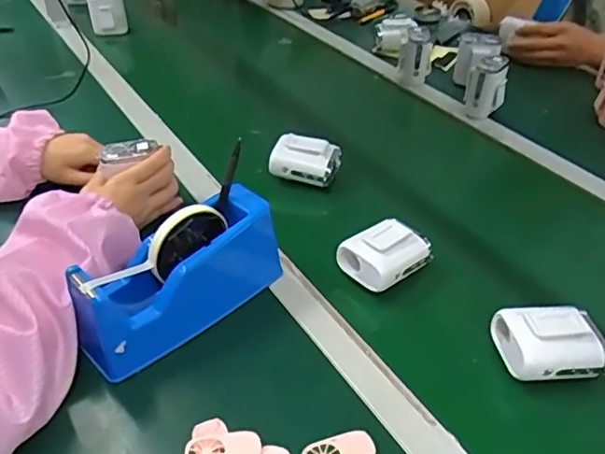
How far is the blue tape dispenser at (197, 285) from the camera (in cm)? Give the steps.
Endpoints: (77, 332), (274, 233)
Physical size ~ 21.0 cm
Apparent size = sqrt((274 - 77)**2 + (332 - 233)**2) = 220 px
Focal length ~ 570 px
Distance from the camera = focal length * physical size / apparent size = 570 * 21.0 / 220 = 54.4 cm
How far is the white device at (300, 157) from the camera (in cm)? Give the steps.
Endpoints: (271, 151), (339, 167)
Physical size ~ 9.2 cm
Apparent size = sqrt((339 - 271)**2 + (167 - 151)**2) = 70 px
Distance from the camera = focal length * physical size / apparent size = 570 * 9.2 / 70 = 74.9 cm
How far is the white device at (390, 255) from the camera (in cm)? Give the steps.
Endpoints: (348, 276), (419, 233)
Physical size ~ 8.8 cm
Apparent size = sqrt((419 - 348)**2 + (276 - 233)**2) = 83 px
Distance from the camera = focal length * physical size / apparent size = 570 * 8.8 / 83 = 60.4 cm
